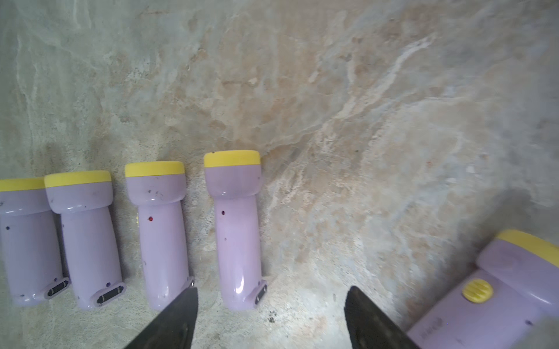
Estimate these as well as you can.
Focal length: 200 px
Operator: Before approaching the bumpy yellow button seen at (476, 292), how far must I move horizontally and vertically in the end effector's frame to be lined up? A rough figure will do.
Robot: The gripper should go 15 centimeters to the right and 4 centimeters down.
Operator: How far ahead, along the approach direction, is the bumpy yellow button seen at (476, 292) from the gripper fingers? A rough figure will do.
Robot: 3 centimeters along the approach axis.
